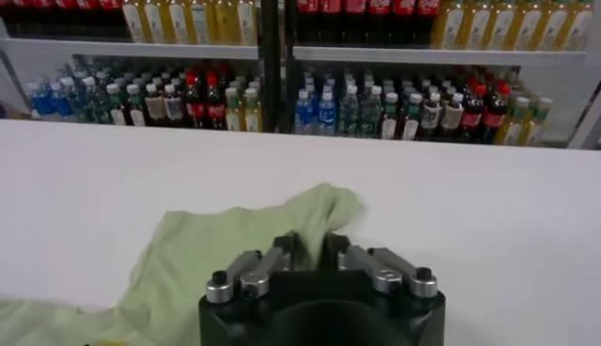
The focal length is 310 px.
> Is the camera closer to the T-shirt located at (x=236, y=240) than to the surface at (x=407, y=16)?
yep
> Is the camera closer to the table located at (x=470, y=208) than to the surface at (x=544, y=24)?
yep
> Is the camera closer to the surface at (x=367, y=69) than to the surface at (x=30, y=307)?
nope
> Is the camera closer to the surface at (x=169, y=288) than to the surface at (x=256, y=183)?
yep
